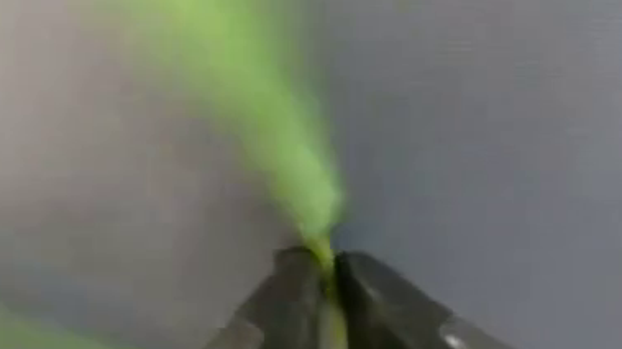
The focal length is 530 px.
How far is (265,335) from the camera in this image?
6.8cm

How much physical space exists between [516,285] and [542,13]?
0.06m

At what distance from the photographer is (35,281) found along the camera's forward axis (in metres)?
0.11

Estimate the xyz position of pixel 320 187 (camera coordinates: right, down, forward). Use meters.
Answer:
(0.002, 0.003, 0.102)

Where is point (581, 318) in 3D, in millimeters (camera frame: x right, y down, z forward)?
(59, 32, 118)

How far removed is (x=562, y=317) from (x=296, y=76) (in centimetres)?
7.9

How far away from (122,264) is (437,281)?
6.6 centimetres

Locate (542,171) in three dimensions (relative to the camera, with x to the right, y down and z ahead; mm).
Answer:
(44, -1, 105)

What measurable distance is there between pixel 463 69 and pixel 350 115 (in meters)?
0.02

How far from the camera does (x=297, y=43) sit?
93 millimetres

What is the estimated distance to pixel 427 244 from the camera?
110 mm

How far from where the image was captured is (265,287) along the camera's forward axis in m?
0.08

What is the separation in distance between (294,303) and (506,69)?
0.06 meters

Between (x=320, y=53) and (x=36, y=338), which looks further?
(x=36, y=338)

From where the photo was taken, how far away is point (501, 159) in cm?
10.4

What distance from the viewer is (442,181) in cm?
10.5

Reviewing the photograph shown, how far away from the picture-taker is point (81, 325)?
114 millimetres

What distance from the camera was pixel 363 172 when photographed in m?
0.10

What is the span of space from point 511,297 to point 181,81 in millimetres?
82
